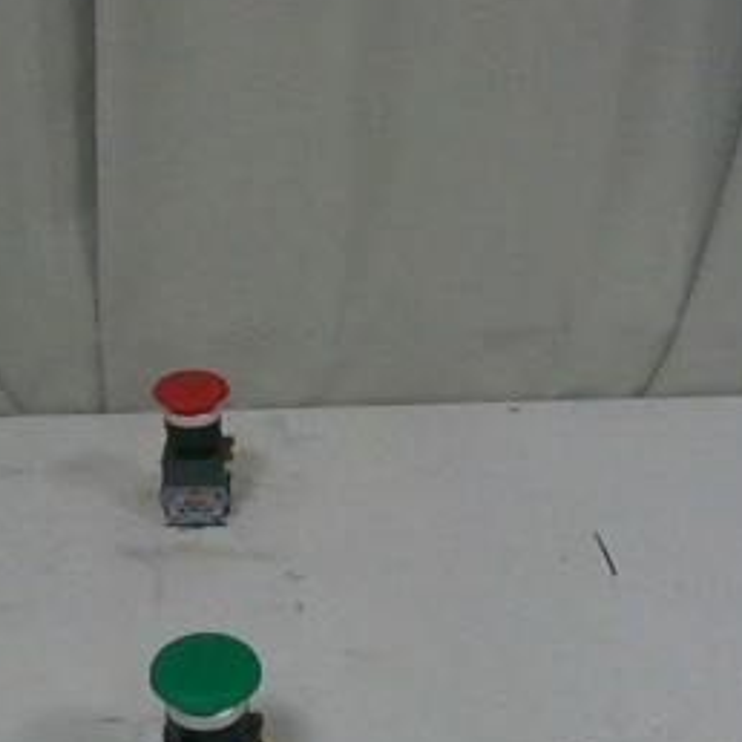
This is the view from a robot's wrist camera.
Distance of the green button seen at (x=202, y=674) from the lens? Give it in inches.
15.5 in
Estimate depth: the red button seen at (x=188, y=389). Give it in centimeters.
57.2 cm
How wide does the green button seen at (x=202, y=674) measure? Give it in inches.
1.4 in
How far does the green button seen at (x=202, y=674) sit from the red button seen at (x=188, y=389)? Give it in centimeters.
21.0 cm
